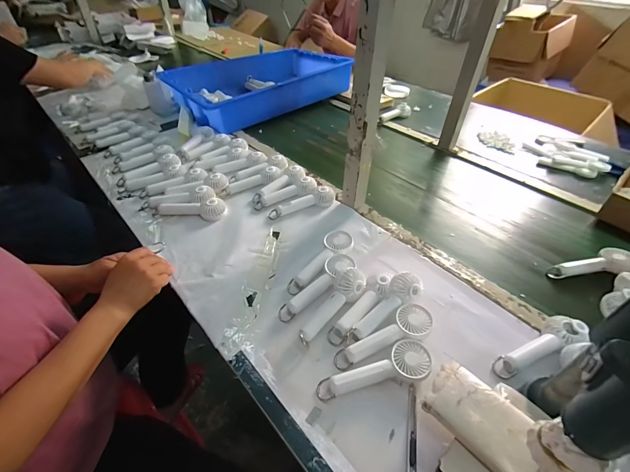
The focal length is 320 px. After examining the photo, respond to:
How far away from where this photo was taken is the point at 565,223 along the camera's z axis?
724 mm

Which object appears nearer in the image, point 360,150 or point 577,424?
point 577,424

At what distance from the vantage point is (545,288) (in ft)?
1.948

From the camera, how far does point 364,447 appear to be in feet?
1.326

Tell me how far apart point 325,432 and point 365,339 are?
5.42 inches

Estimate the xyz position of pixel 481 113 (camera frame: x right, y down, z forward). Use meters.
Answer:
(0.624, -0.461, 1.195)

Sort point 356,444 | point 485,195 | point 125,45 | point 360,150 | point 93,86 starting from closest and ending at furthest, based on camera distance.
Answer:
point 356,444, point 360,150, point 485,195, point 93,86, point 125,45

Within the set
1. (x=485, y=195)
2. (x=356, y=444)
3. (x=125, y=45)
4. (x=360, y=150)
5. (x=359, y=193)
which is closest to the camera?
(x=356, y=444)

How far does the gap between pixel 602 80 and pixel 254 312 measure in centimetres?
250.1

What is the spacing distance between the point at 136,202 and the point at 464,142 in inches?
37.63

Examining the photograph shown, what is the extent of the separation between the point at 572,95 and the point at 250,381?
6.141 ft

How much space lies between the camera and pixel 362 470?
38.6cm

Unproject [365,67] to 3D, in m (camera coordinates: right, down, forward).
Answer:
(0.087, -0.292, 0.550)

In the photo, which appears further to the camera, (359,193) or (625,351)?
(359,193)

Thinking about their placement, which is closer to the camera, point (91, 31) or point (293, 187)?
point (293, 187)

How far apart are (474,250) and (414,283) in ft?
0.747

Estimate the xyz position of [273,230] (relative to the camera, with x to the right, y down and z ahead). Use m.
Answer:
(-0.089, -0.013, 0.693)

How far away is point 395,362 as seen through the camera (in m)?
0.453

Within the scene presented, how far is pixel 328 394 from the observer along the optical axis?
1.448ft

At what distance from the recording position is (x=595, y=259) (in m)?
0.610

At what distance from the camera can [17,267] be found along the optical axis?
47.6 cm

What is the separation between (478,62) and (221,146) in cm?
72.3

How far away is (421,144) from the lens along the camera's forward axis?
101.6 cm
